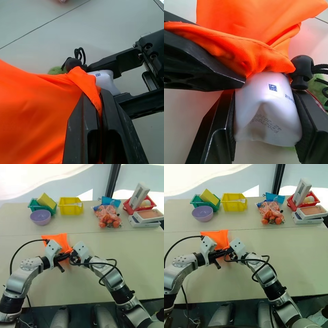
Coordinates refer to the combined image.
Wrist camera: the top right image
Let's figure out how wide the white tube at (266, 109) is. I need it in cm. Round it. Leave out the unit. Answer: 3
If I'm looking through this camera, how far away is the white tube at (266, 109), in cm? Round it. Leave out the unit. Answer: 6
